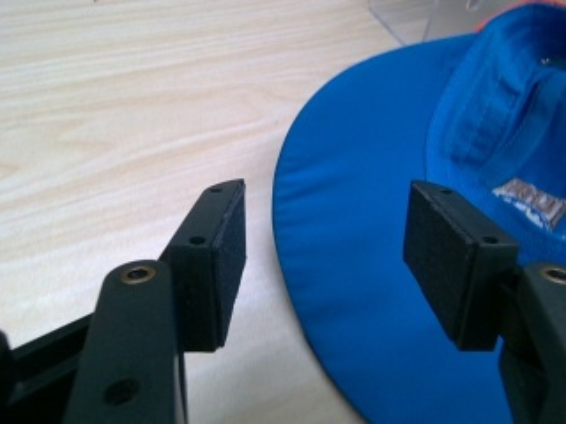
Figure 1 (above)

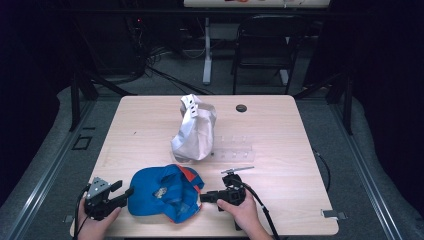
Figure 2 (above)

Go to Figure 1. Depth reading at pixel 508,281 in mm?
73 mm
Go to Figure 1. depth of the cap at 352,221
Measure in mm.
144 mm
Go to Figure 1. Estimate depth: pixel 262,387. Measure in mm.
123 mm
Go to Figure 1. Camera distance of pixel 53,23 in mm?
238 mm
